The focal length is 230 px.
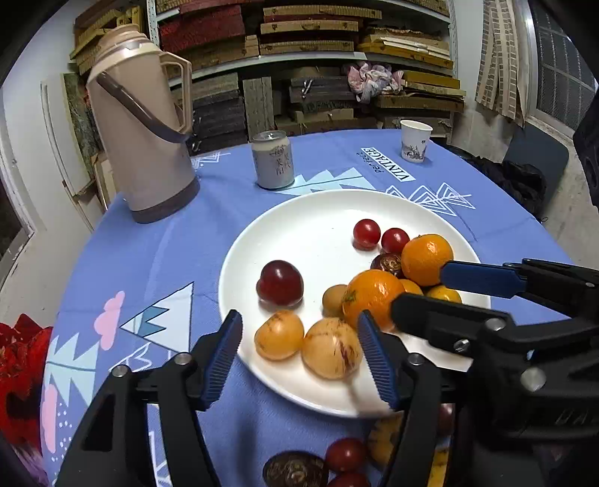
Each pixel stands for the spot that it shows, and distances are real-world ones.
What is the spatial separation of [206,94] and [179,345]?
131.9cm

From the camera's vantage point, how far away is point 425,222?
0.25 metres

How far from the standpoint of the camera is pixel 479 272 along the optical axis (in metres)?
0.11

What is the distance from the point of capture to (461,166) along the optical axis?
1.373 ft

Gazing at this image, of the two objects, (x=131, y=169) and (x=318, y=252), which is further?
(x=131, y=169)

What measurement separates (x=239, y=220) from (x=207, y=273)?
10.1cm

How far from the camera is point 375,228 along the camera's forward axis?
0.24 metres

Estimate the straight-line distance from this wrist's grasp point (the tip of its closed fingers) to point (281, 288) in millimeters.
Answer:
55

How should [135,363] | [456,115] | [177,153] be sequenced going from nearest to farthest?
1. [135,363]
2. [177,153]
3. [456,115]

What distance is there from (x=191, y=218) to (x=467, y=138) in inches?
72.52

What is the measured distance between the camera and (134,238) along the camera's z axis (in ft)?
1.07

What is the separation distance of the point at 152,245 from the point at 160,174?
122 mm

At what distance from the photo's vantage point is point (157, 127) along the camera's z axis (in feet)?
0.85

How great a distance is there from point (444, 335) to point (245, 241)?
20.6 centimetres

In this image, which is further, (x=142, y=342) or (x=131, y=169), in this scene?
(x=131, y=169)

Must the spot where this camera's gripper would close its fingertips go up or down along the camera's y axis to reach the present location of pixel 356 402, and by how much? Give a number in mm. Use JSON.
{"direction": "down", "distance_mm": 66}

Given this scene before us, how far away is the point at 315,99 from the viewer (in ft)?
3.63

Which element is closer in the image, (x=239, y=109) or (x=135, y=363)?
(x=135, y=363)

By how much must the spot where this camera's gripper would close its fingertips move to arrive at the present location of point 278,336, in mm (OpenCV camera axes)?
(-15, 21, 19)

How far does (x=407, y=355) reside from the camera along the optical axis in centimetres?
7.5

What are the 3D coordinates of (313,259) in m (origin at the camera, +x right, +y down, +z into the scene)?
(0.014, 0.004, 0.248)

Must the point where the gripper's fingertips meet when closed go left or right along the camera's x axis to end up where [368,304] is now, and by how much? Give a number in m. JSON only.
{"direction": "right", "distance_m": 0.044}

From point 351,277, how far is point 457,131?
5.991 feet

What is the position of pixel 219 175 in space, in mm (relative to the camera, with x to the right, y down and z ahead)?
(-170, -166, 442)

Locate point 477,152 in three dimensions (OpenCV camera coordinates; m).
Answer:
(1.281, -0.740, 1.171)

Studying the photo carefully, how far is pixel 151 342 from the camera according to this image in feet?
0.63

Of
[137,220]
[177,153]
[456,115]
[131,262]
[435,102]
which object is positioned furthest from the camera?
[456,115]
